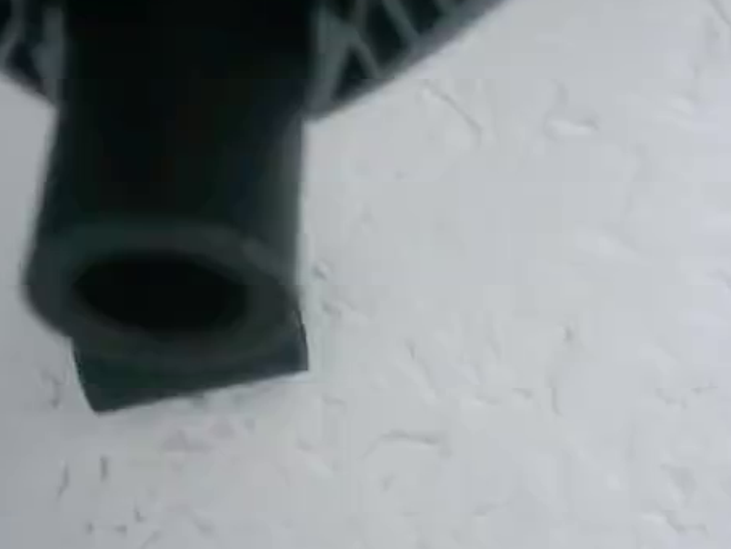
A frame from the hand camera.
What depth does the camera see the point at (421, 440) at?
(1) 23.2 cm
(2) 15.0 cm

(1) 23.2 cm

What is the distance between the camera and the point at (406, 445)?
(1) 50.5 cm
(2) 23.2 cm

(2) 23.2 cm

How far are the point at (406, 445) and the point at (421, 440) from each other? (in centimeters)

0.5 cm

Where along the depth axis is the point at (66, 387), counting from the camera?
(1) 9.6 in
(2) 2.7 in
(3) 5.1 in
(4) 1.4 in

(1) 9.6 in

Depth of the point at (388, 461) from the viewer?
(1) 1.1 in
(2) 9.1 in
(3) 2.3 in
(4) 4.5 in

(2) 9.1 in

